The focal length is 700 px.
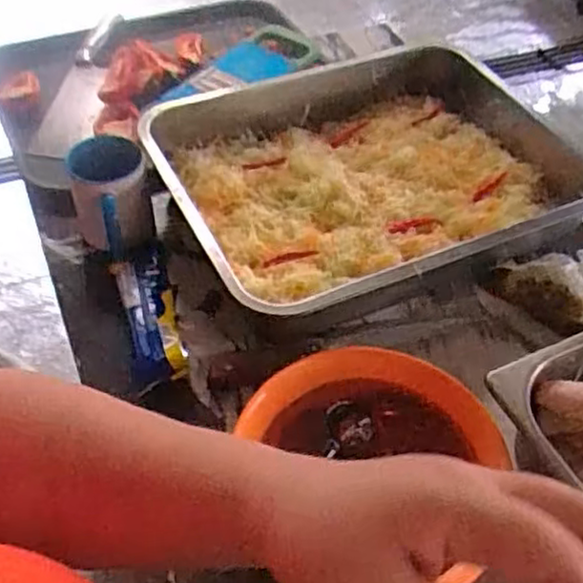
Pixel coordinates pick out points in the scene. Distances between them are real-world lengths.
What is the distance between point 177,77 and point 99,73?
0.11m

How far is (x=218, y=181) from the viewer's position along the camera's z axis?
80.2 centimetres

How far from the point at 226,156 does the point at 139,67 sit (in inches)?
11.20

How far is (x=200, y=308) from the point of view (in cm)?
71.6

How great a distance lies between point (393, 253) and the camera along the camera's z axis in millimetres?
740

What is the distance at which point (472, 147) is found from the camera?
0.87m

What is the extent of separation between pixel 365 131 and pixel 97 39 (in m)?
0.43

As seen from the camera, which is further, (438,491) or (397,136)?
(397,136)

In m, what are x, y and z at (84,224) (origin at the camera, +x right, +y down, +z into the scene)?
(-0.224, -0.072, 0.768)

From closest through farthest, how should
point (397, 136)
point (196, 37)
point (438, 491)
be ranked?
point (438, 491) < point (397, 136) < point (196, 37)

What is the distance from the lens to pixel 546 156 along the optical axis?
33.18 inches

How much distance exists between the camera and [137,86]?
95.9 centimetres

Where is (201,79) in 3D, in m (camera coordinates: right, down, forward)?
(-0.123, -0.291, 0.968)

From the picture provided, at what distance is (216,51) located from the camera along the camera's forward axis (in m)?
1.08

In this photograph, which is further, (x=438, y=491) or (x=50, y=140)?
(x=50, y=140)

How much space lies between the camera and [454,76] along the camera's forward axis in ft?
3.01

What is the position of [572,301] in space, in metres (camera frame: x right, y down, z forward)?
(0.291, 0.010, 0.720)

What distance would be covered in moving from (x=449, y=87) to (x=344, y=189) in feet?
0.80

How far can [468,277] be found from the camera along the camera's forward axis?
2.474ft

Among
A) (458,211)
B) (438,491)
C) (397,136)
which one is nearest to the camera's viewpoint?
(438,491)

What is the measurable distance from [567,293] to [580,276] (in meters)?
0.02

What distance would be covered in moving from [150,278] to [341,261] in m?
0.20
